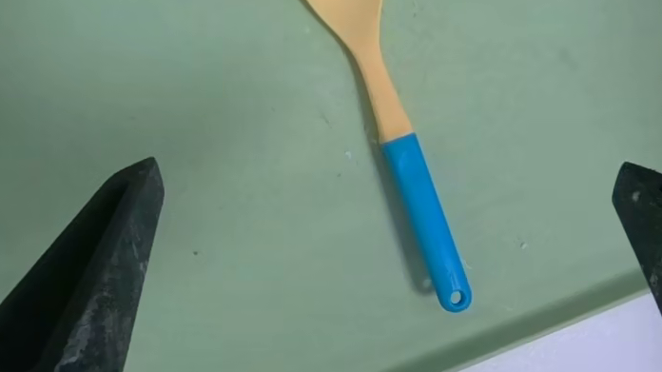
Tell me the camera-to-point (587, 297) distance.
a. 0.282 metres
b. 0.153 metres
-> a. 0.282 metres
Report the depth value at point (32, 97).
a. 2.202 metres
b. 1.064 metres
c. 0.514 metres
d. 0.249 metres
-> d. 0.249 metres
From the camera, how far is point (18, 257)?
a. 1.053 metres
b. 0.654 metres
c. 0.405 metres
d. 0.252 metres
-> d. 0.252 metres
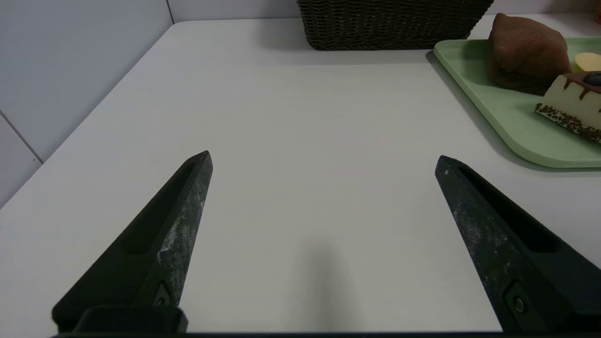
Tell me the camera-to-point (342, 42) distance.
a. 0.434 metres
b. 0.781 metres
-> a. 0.434 metres
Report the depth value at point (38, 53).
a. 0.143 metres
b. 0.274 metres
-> b. 0.274 metres
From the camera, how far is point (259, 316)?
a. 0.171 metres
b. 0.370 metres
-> a. 0.171 metres
